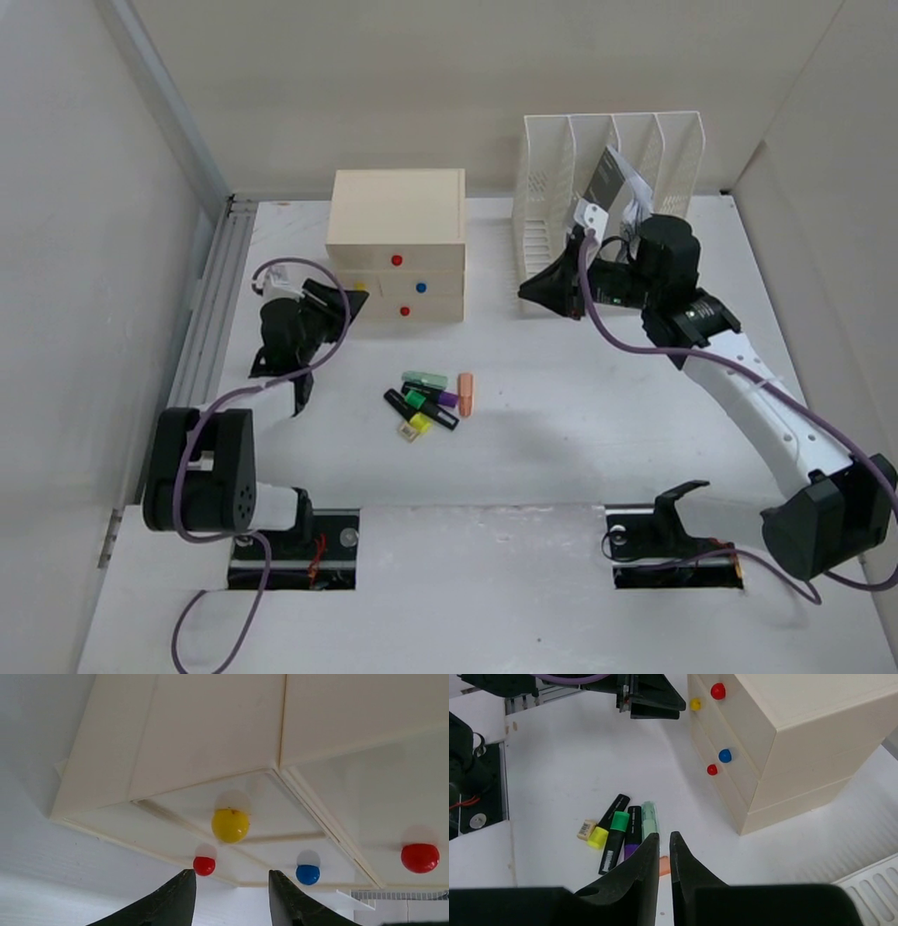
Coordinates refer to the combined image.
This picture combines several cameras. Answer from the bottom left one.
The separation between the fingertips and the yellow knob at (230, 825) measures 26 millimetres.
